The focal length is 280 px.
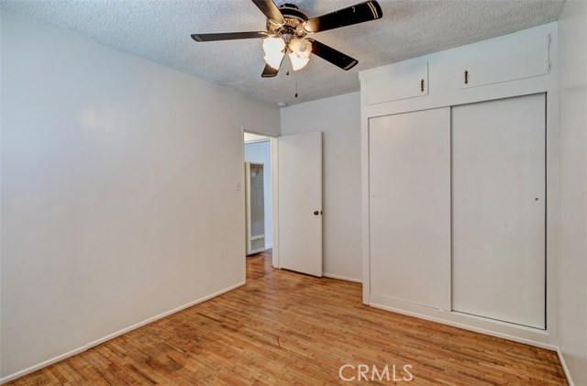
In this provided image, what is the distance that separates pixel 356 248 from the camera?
366cm

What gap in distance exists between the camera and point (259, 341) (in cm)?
231

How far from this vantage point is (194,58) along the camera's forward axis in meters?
2.60

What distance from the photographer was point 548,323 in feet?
7.03

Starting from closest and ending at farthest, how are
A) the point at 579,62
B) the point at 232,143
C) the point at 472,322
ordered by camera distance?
1. the point at 579,62
2. the point at 472,322
3. the point at 232,143

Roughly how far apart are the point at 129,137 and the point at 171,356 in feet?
6.19

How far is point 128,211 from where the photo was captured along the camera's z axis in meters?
2.49

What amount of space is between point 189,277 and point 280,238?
159cm

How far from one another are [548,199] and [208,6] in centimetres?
286

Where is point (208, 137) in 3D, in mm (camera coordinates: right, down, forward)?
(-983, -638, 3197)

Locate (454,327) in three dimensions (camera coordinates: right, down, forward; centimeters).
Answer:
(145, 122, 249)

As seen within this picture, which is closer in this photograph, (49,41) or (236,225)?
(49,41)

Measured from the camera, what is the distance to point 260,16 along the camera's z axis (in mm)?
1963

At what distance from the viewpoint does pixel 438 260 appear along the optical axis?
8.47ft

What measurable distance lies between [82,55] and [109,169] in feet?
3.01

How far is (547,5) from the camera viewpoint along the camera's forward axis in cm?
188

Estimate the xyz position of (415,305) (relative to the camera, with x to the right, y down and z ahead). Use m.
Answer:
(1.20, 1.11, 2.71)

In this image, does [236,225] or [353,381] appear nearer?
[353,381]

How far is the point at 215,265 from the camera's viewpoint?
3.29 m

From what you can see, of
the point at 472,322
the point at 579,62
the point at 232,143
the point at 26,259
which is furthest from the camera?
the point at 232,143

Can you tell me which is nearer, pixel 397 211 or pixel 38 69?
pixel 38 69

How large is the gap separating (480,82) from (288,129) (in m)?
2.51

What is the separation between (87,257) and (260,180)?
3.41 metres
